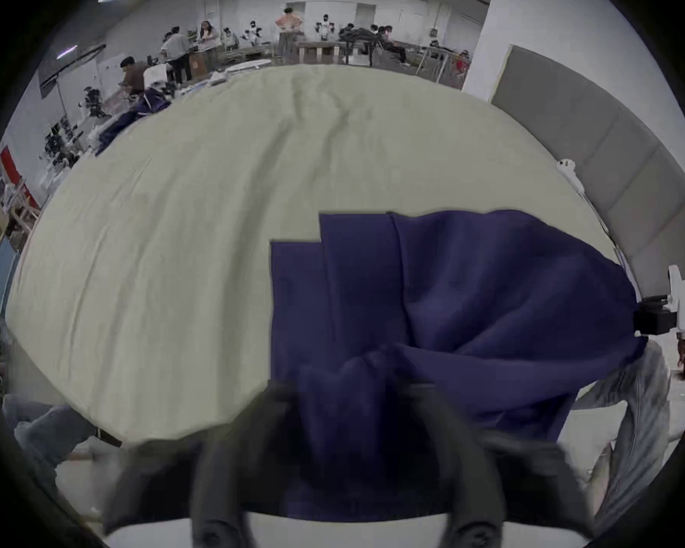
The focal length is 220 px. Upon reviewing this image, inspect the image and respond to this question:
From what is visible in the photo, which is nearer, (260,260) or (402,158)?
(260,260)

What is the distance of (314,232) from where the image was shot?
0.596ft

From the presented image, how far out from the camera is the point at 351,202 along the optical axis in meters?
0.196

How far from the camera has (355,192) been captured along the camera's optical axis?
0.202 meters

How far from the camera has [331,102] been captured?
327 mm

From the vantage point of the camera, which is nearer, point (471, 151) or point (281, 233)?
point (281, 233)

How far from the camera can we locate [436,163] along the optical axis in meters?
0.245

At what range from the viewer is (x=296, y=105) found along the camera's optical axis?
12.21 inches

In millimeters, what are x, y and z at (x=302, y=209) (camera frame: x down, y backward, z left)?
(-58, -191, 37)

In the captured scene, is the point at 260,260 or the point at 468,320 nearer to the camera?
the point at 468,320

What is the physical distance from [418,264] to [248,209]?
156 millimetres

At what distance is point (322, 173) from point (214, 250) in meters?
0.131

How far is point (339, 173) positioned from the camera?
0.706ft

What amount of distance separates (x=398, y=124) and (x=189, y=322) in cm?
38.6

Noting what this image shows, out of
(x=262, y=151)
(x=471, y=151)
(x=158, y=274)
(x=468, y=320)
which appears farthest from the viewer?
(x=471, y=151)

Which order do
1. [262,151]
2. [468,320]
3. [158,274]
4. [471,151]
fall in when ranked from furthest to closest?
[471,151] → [262,151] → [158,274] → [468,320]

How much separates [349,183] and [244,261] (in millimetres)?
126

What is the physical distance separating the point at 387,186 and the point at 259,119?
0.248 metres

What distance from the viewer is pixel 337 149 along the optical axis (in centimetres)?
23.7

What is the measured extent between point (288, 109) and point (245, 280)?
0.322 metres

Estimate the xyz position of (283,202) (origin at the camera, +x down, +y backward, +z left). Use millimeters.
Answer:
(-68, -194, 56)

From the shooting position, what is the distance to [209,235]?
0.172 m

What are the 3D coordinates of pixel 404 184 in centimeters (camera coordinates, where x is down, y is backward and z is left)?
(-9.7, -21.6, -6.5)
